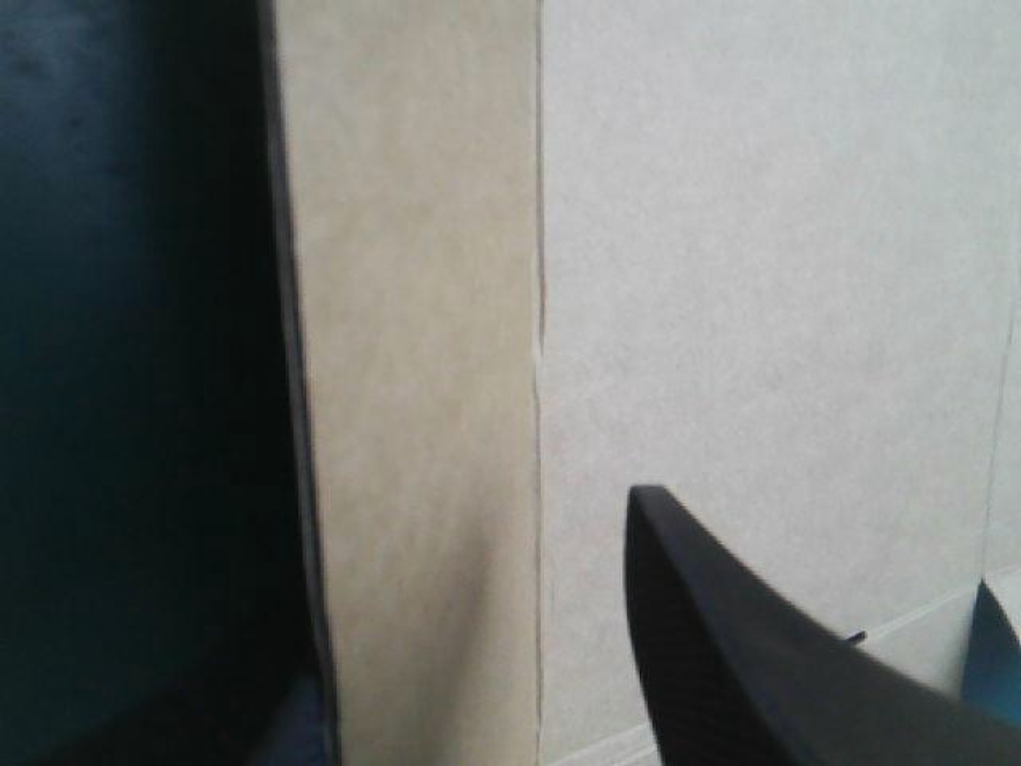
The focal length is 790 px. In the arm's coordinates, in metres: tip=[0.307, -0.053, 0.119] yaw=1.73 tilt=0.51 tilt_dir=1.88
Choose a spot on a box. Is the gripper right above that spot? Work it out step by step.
Box: at (766, 241)
Spot straight below the gripper: (396, 442)
Gap right in the picture ≈ 0.104 m
Gap up in the picture ≈ 0.030 m
Picture right, in the arm's axes = (cos(yaw), sin(yaw)) = (cos(1.73), sin(1.73)) = (-0.159, 0.987)
Picture up, in the arm's axes = (-sin(yaw), cos(yaw)) = (-0.987, -0.159)
Move = gap right × picture right + gap up × picture up = 0.104 × (-0.159, 0.987) + 0.030 × (-0.987, -0.159) = (-0.046, 0.098) m
Target = tip + move = (0.307, -0.053) + (-0.046, 0.098) = (0.261, 0.045) m
Distance to move = √((-0.046)² + 0.098²) = 0.108 m
Lined up (within 0.02 m)? 0.108 ≥ 0.02, so no
